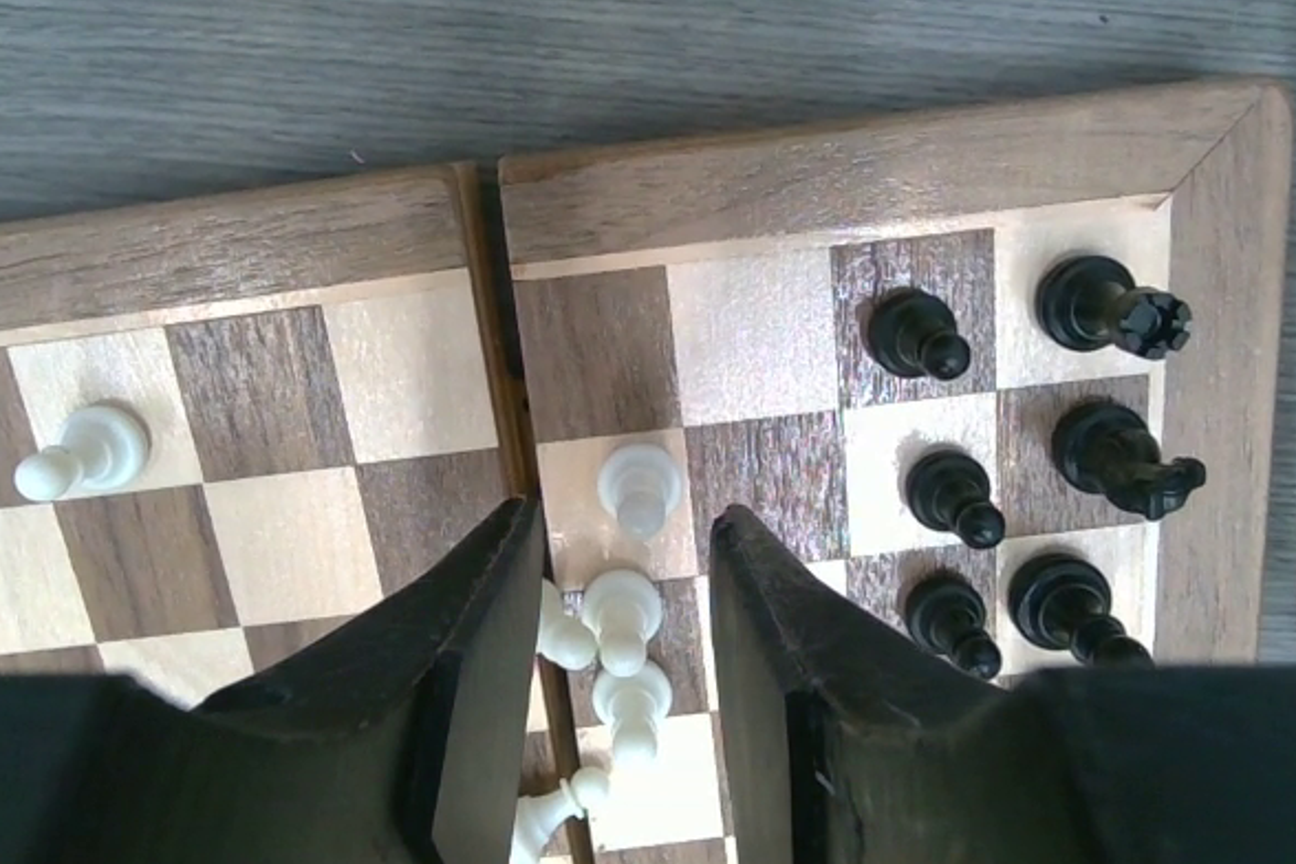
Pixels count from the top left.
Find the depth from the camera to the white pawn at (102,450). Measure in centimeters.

about 17.0 centimeters

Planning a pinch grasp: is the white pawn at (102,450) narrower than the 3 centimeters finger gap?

yes

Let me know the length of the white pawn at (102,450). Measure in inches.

about 0.9 inches

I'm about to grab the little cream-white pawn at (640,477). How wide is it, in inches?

about 0.6 inches

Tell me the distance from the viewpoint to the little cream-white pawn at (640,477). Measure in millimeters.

about 179 millimeters

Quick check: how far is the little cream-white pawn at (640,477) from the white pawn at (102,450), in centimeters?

about 9.7 centimeters

